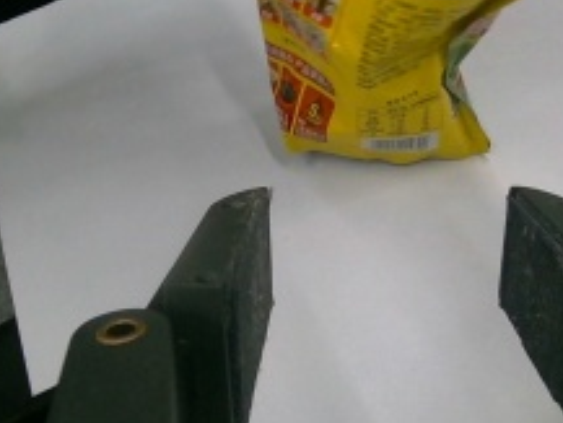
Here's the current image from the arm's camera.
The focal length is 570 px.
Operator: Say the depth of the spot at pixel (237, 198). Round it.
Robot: approx. 10 centimeters
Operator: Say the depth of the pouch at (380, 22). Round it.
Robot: approx. 19 centimeters
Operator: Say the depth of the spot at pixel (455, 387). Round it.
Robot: approx. 20 centimeters
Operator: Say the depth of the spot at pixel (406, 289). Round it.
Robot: approx. 23 centimeters
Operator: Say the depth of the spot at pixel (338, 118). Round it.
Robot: approx. 24 centimeters
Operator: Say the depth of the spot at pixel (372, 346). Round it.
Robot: approx. 22 centimeters
